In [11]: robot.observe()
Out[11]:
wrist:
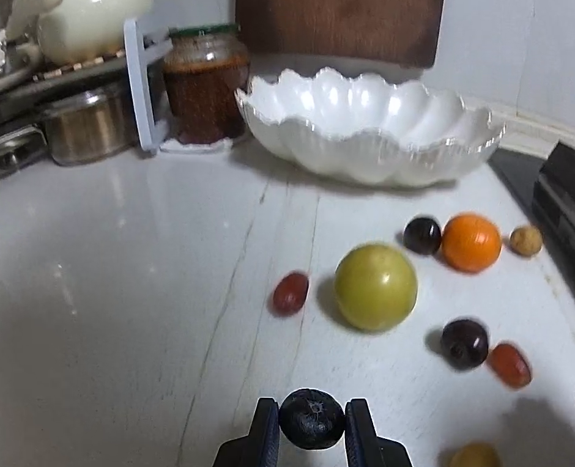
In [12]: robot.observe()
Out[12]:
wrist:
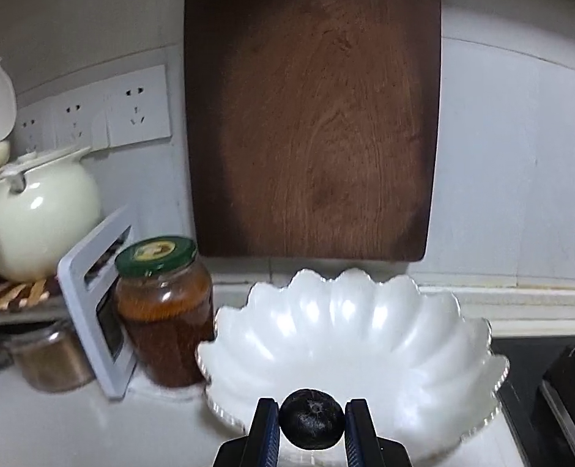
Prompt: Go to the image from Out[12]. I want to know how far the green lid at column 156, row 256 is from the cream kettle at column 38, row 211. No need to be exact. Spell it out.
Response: fourteen centimetres

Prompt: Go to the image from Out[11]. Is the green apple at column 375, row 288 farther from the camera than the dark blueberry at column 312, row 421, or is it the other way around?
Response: the green apple

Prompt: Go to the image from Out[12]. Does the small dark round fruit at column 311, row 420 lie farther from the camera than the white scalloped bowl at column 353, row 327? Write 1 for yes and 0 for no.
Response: 0

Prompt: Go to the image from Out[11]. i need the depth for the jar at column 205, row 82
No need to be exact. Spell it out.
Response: thirty-nine centimetres

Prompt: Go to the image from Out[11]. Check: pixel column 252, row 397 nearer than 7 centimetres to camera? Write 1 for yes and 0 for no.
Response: 0

